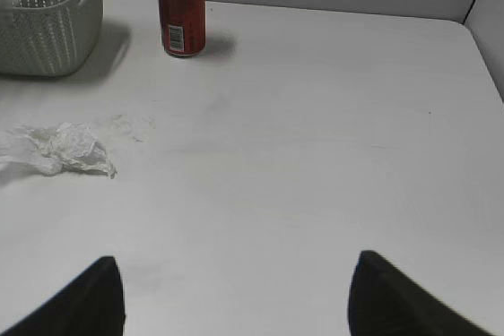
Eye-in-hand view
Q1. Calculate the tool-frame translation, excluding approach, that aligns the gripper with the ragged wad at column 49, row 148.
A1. Left by 17.7cm, down by 5.9cm.

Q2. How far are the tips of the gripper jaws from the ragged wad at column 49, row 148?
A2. Approximately 36.4cm.

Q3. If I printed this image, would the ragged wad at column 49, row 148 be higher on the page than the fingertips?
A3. Yes.

